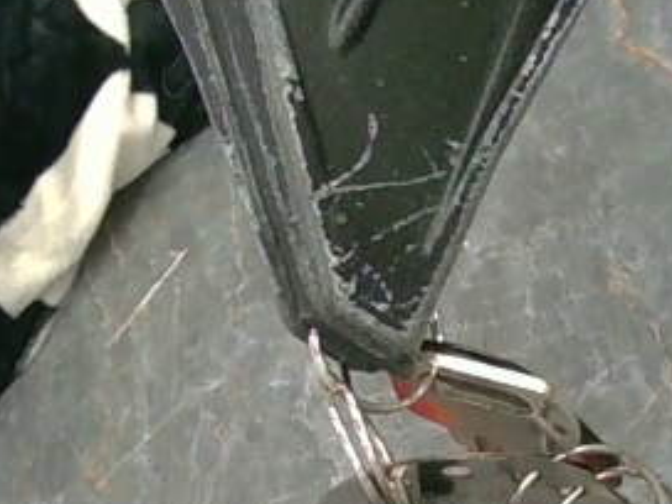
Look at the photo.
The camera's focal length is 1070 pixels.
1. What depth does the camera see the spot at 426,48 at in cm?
13.4
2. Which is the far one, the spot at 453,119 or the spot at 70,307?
spot at 70,307
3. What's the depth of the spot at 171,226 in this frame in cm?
63.0
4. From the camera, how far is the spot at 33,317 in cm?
61.9
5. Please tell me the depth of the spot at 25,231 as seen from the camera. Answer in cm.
58.9
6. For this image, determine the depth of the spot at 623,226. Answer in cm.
46.1
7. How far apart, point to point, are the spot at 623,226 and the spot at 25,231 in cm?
31.6
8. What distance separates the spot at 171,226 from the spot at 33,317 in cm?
9.3
